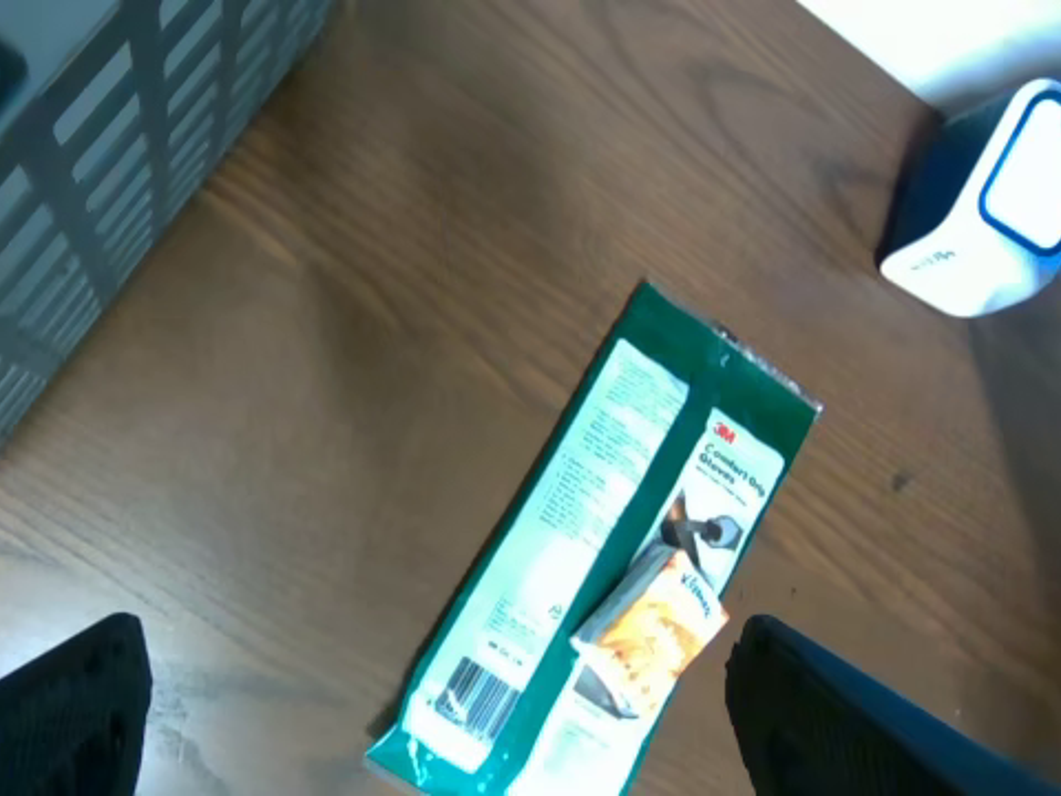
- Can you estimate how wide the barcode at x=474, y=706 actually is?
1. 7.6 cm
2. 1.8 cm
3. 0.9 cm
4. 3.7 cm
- 4
